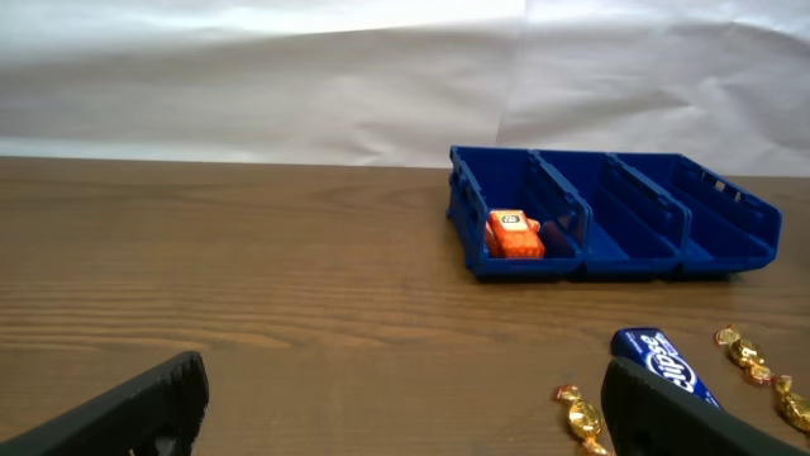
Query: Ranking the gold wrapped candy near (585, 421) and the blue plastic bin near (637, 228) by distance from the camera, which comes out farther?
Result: The blue plastic bin
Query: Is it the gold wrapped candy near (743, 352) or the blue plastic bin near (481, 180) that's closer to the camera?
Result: The gold wrapped candy
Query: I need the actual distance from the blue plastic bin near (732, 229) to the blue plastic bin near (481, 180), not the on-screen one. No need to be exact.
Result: 27 cm
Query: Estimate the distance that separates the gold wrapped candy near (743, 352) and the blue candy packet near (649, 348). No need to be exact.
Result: 9 cm
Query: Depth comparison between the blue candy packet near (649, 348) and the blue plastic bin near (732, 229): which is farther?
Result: The blue plastic bin
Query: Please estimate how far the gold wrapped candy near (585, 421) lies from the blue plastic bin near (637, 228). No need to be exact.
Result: 25 cm
